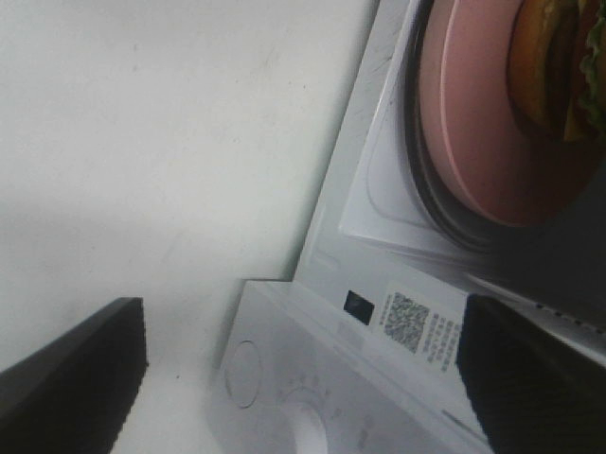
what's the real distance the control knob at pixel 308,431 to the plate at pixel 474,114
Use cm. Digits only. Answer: 21.6
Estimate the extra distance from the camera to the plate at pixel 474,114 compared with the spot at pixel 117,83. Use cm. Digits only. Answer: 5.9
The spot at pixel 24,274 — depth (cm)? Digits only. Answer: 24.4
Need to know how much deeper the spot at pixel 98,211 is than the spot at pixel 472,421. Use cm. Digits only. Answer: 9.6
